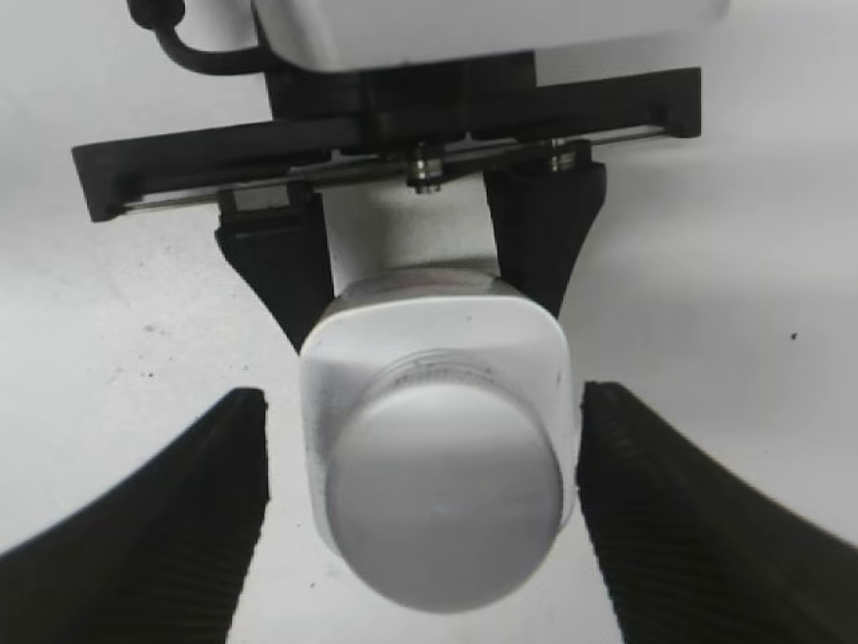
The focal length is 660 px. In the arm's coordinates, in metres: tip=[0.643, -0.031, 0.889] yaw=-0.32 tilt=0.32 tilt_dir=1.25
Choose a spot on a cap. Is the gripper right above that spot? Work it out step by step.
Cap: at (447, 510)
Spot straight below the gripper: (425, 435)
Error right in the picture ≈ 0.003 m
Error up in the picture ≈ -0.006 m
Picture right, in the arm's axes = (cos(yaw), sin(yaw)) = (cos(-0.32), sin(-0.32)) = (0.949, -0.315)
Picture up, in the arm's axes = (-sin(yaw), cos(yaw)) = (0.315, 0.949)
Move = error right × picture right + error up × picture up = 0.003 × (0.949, -0.315) + (-0.006) × (0.315, 0.949) = (0.001, -0.007) m
New position = tip + move = (0.643, -0.031) + (0.001, -0.007) = (0.644, -0.038) m
Length of the move = √(0.001² + (-0.007)²) = 0.007 m
Lined up (within 0.02 m)? 0.007 < 0.02, so yes
